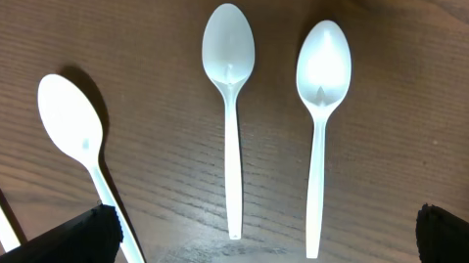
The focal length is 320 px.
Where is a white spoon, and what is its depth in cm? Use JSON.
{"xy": [227, 38], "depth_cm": 22.3}
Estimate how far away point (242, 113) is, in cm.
23.1
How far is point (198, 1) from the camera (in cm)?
23.0
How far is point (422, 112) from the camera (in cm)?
23.1
